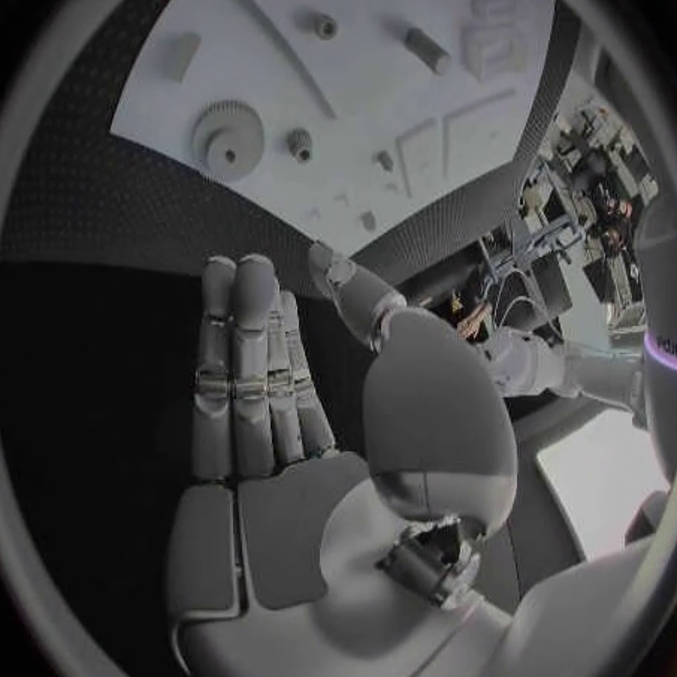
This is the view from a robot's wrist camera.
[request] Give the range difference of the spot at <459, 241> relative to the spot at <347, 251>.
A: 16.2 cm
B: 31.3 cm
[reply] A: 16.2 cm
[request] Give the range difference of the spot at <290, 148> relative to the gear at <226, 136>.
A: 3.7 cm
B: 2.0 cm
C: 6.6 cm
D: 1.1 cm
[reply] A: 3.7 cm
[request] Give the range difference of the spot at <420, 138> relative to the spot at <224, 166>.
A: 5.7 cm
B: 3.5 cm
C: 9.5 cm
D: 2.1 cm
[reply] B: 3.5 cm
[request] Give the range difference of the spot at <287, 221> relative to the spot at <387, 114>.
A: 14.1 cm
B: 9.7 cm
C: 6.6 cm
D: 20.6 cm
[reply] B: 9.7 cm
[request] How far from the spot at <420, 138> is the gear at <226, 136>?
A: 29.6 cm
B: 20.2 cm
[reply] B: 20.2 cm
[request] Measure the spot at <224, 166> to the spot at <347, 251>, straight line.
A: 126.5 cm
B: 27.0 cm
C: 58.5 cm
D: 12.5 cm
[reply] B: 27.0 cm
